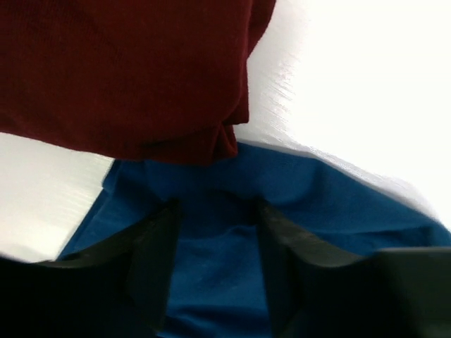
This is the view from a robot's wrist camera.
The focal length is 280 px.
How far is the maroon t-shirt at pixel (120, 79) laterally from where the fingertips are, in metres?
Approximately 0.028 metres left.
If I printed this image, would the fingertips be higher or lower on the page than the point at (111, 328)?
The fingertips are higher in the image.
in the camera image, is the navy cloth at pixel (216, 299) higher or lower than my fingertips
The navy cloth at pixel (216, 299) is lower in the camera image.
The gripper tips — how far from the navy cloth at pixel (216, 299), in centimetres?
About 6.5 centimetres from the navy cloth at pixel (216, 299).
